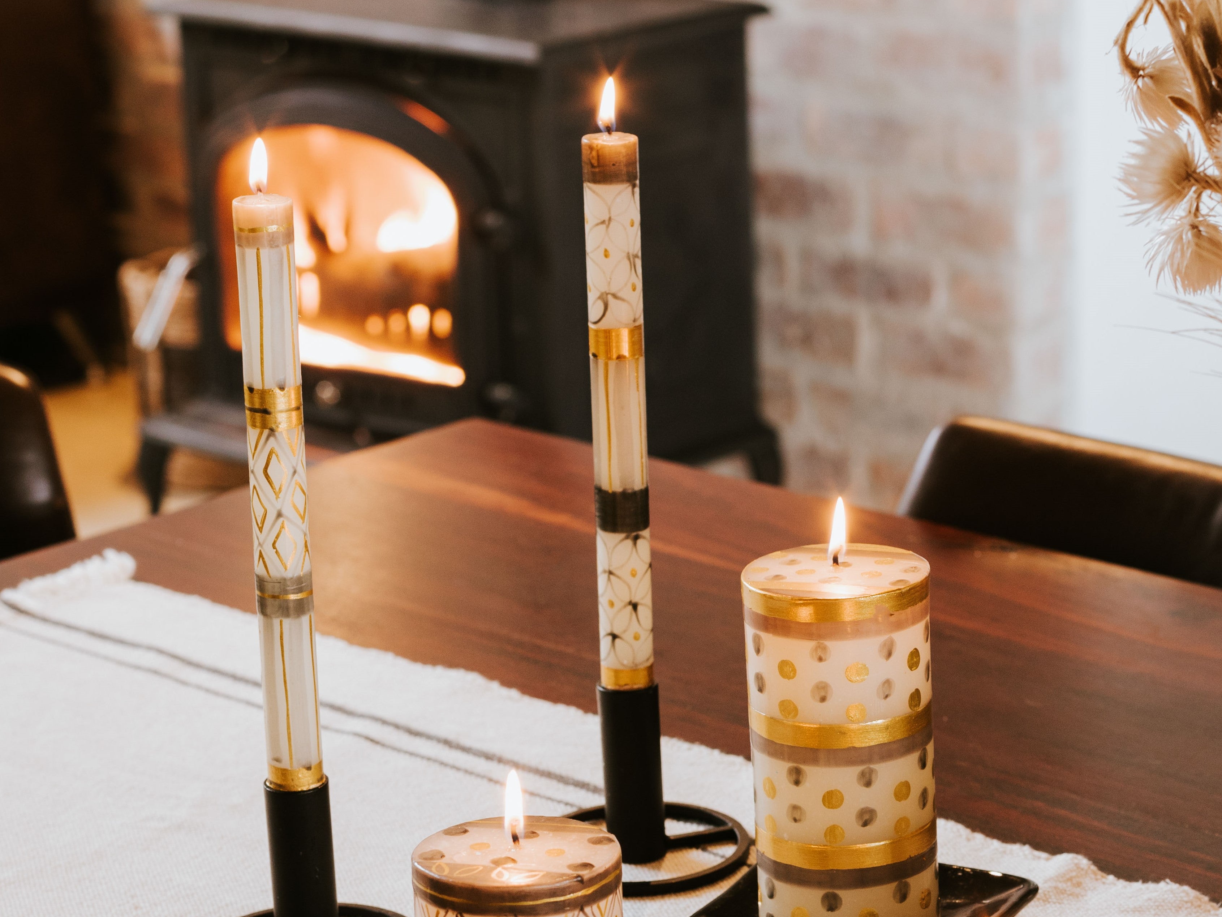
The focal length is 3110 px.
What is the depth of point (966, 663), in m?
1.489
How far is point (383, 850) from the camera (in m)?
1.320
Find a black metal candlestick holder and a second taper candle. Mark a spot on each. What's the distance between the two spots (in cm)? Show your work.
Black metal candlestick holder: pixel (304, 912), depth ≈ 120.9 cm
Second taper candle: pixel (620, 485), depth ≈ 125.2 cm
Offset in the image plane ≈ 20.6 cm
Depth offset = 125.2 − 120.9 = 4.3 cm
Distance = √(offset in the image plane² + depth offset²) = √(20.6² + 4.3²) = 21.0 cm
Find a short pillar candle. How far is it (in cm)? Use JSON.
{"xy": [841, 748], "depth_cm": 116.5}
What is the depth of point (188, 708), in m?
1.478
